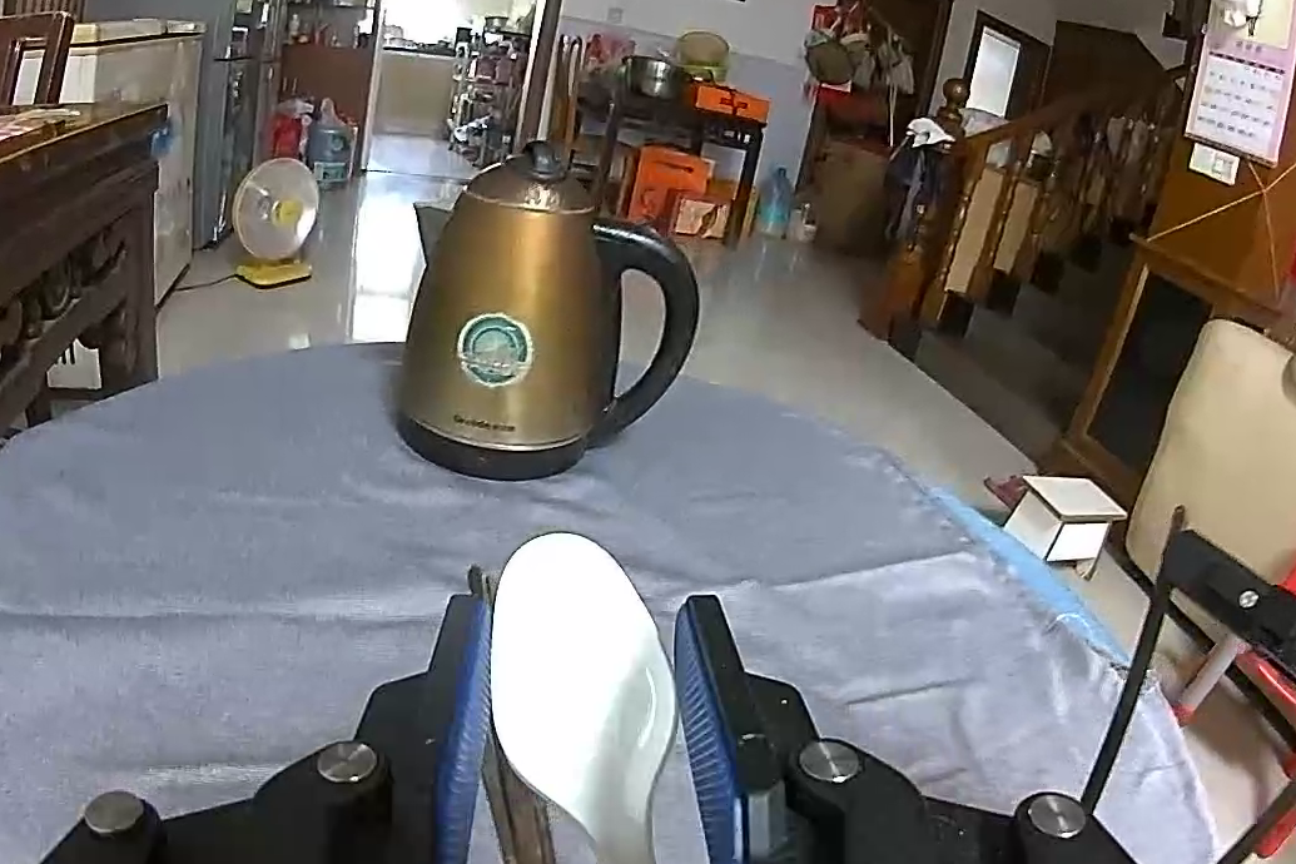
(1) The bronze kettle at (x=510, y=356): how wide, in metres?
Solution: about 0.206 metres
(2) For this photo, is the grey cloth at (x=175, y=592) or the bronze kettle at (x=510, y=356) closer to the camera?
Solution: the grey cloth
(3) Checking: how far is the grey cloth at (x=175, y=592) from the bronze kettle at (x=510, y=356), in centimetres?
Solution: about 27.0 centimetres
